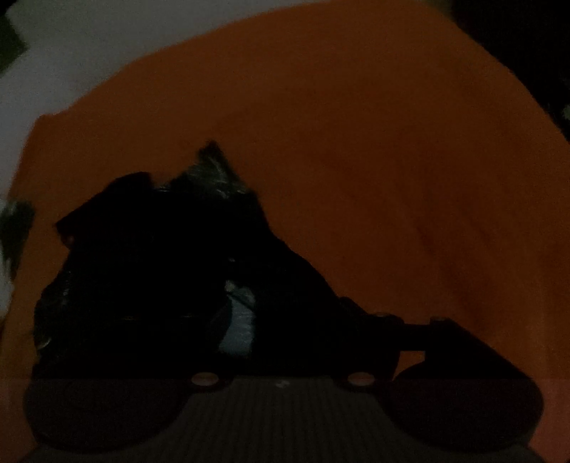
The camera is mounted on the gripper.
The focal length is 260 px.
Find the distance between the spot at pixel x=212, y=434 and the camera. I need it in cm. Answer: 4.0 centimeters.
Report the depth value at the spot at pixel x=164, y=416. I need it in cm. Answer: 4.3 centimeters.
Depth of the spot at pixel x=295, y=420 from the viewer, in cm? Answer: 4.5 centimeters.
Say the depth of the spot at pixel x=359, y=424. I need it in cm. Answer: 4.3 centimeters.
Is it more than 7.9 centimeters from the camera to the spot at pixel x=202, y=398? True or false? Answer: False.
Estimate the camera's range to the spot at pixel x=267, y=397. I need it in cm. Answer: 5.1 centimeters.
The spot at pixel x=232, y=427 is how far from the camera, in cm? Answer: 4.3 centimeters.
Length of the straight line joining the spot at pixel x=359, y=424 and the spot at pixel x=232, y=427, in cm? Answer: 2.5 centimeters.
